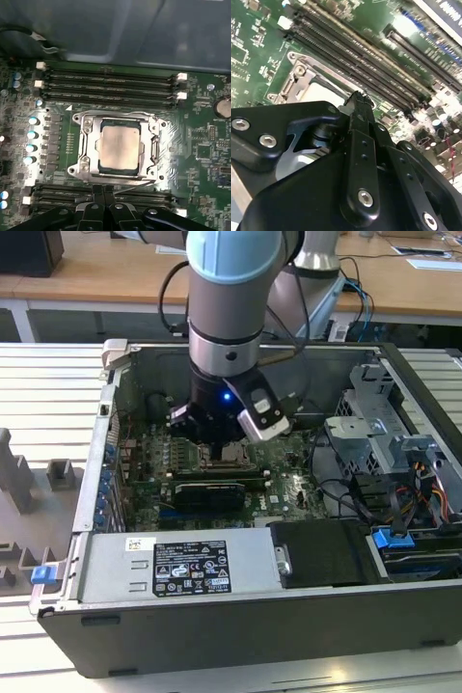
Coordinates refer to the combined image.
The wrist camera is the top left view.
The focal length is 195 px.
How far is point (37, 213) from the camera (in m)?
0.191
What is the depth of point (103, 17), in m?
0.143
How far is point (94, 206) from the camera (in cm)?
11.6
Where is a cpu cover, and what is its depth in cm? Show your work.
Pixel: (87, 147)
Edge pixels: (79, 144), (159, 150)
Apparent span = sqrt((159 - 79)^2 + (150 - 144)^2) = 80 px
True span ≈ 8.3 cm
Depth = focal length * true span / apparent span = 195 * 8.3 / 80 = 20.2 cm
